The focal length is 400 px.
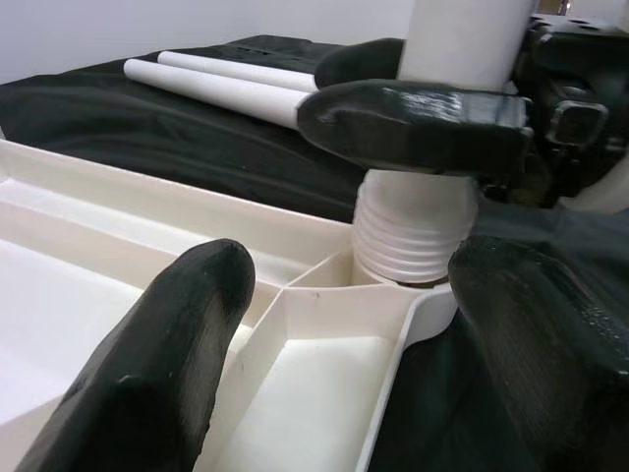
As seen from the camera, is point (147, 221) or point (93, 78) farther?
point (93, 78)

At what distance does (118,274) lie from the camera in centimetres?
20.6

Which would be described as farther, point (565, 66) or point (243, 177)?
point (243, 177)

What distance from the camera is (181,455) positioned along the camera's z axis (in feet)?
0.20

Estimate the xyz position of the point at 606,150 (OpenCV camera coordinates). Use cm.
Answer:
(8.4, -2.4, 11.7)

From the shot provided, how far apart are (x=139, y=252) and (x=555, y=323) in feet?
0.61

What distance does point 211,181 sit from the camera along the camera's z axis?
30.7 cm

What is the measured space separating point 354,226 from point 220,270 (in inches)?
4.90

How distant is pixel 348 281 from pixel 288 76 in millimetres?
285

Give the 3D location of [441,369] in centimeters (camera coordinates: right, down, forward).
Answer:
(5.4, 6.1, 17.8)

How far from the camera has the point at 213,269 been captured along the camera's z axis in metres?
0.08

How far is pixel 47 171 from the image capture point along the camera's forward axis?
11.39 inches

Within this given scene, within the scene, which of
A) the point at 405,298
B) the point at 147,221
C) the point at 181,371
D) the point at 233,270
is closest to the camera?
the point at 181,371

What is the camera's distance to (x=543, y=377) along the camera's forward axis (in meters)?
0.06

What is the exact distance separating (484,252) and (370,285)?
93mm

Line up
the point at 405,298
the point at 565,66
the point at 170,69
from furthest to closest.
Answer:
the point at 170,69 > the point at 405,298 > the point at 565,66

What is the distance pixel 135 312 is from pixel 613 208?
14.6 cm

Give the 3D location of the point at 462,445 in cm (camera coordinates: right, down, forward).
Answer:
(5.4, 8.2, 15.2)

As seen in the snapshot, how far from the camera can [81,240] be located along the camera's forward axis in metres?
0.21

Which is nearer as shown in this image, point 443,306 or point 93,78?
point 443,306

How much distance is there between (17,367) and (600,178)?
0.789 ft

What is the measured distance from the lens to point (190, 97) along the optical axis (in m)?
0.43

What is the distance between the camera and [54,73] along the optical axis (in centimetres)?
45.5
